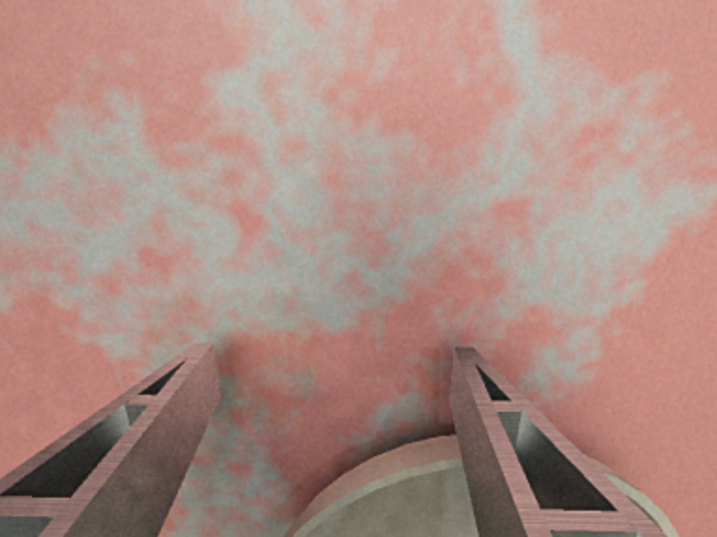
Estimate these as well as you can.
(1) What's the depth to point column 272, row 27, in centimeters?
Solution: ~11.1cm.
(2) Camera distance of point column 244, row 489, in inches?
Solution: ~6.3in.
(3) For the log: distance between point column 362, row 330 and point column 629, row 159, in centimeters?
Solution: ~8.8cm.
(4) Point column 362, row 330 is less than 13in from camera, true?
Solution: Yes.
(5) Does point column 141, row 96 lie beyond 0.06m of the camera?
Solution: Yes.
